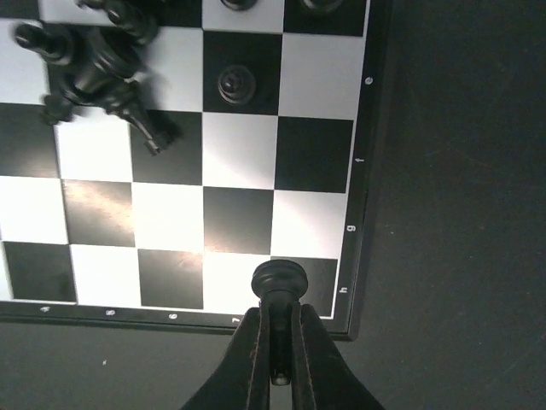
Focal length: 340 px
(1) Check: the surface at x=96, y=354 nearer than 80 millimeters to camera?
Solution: no
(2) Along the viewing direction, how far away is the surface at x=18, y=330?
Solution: 18.8 centimeters
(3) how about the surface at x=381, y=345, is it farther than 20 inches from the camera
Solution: no
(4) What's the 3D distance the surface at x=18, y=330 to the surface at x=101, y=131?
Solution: 13.3 centimeters
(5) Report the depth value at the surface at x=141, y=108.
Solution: 12.9 centimeters
